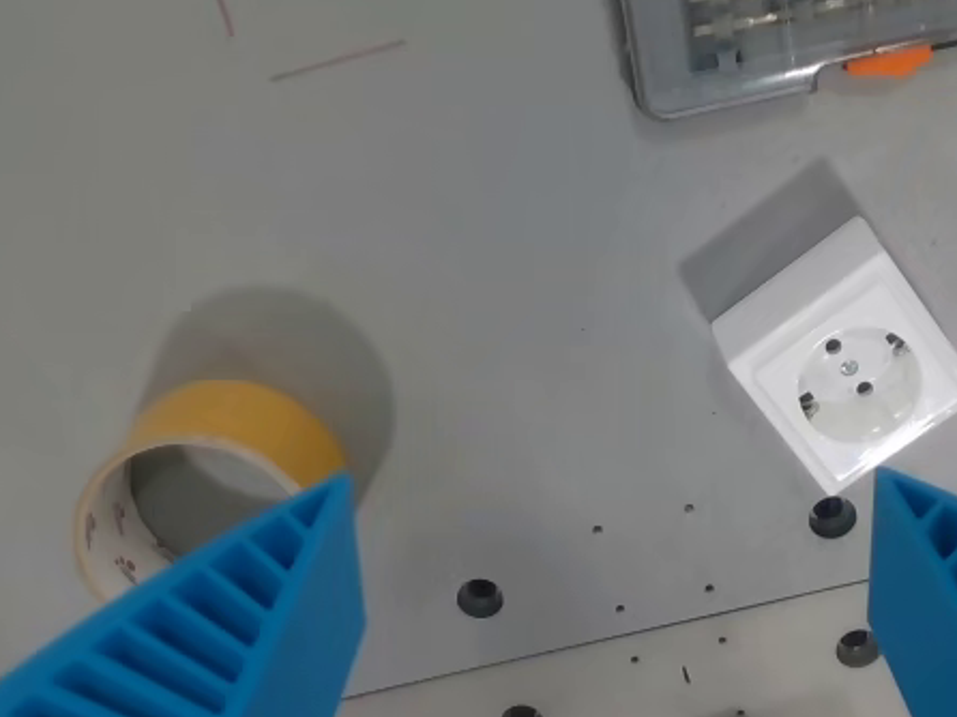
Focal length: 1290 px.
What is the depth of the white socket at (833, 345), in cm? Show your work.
Physical size ≈ 7.2 cm
Edge pixels: (783, 273), (903, 446)
Size in pixels = √((903 - 783)² + (446 - 273)²) = 211 px
Distance from the camera = focal length × physical size / size in pixels = 1290 × 7.2 / 211 = 44.0 cm
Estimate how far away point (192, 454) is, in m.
0.482
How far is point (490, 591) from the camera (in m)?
0.509
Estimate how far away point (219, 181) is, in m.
0.438
